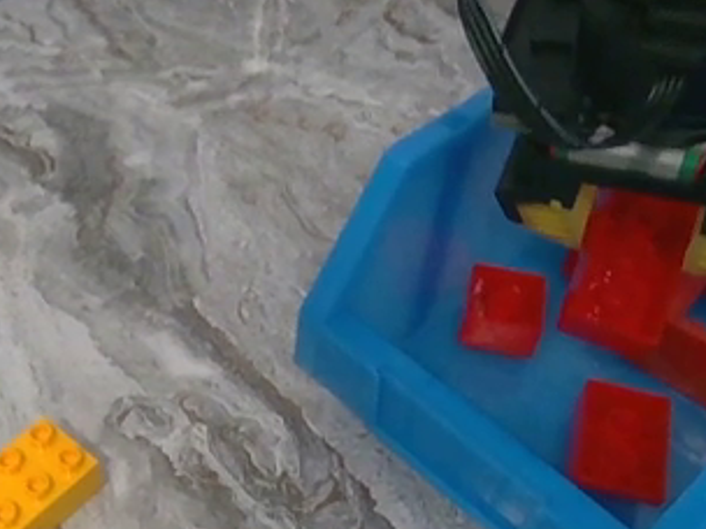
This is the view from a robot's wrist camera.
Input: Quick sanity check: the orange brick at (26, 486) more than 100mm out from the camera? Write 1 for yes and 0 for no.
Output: 1
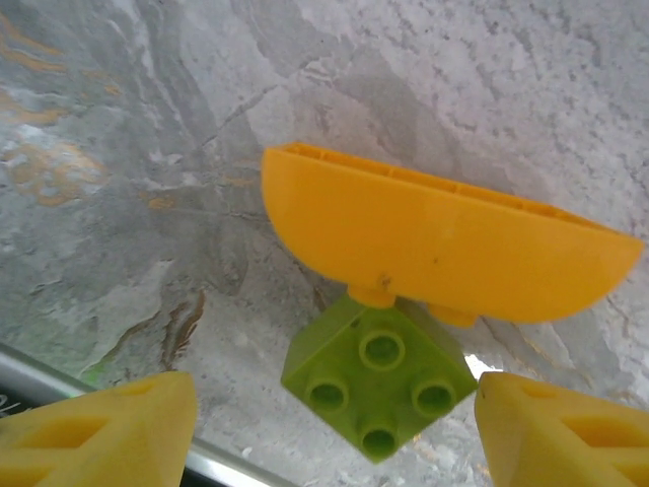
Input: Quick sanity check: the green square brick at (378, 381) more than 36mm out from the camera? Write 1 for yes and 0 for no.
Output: 1
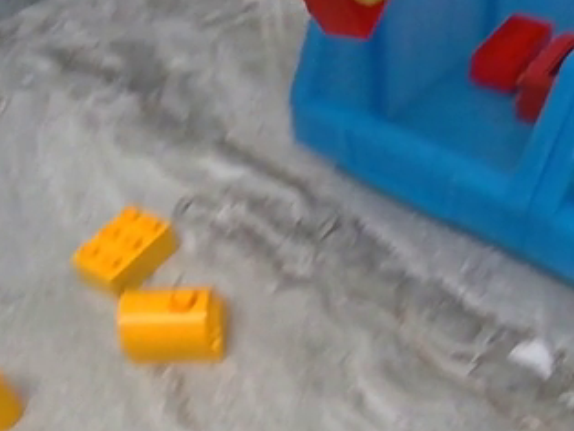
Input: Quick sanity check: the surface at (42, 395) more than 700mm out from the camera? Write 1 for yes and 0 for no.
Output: 0
